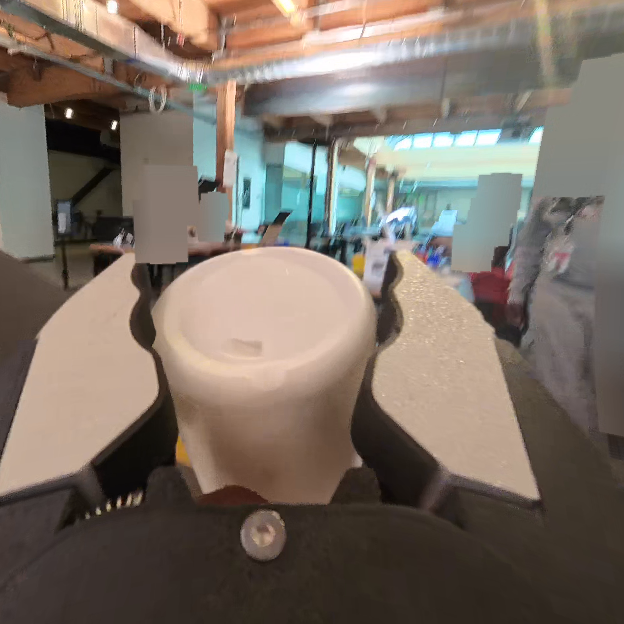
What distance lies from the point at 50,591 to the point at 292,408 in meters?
0.068

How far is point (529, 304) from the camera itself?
1.883 meters

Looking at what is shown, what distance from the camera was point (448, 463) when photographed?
67 millimetres

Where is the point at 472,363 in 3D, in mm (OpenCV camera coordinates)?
(34, 11, 86)

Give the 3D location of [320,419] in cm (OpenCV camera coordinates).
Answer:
(0.1, 3.2, 11.5)

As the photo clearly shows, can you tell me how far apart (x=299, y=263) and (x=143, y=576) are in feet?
0.349

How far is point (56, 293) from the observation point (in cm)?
50.1

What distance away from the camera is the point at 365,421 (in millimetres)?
77

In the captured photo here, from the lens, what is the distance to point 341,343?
0.368 ft

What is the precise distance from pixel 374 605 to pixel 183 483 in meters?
0.030

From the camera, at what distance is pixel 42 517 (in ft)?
0.173

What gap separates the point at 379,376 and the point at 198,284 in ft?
0.249

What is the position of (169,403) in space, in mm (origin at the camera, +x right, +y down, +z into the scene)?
(-30, 19, 74)

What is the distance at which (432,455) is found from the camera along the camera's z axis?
2.66 inches

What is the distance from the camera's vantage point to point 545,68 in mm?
3571

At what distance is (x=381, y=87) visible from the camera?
13.301 feet
